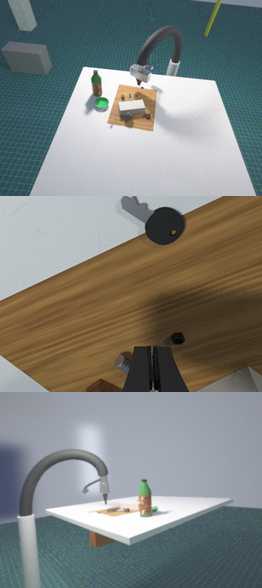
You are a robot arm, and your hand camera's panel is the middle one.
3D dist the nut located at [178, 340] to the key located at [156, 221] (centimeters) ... 10.7
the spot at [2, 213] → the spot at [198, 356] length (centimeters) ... 18.8
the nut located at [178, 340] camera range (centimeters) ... 21.2
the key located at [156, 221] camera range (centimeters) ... 14.5
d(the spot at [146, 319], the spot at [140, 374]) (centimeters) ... 8.4
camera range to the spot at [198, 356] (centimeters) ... 22.8
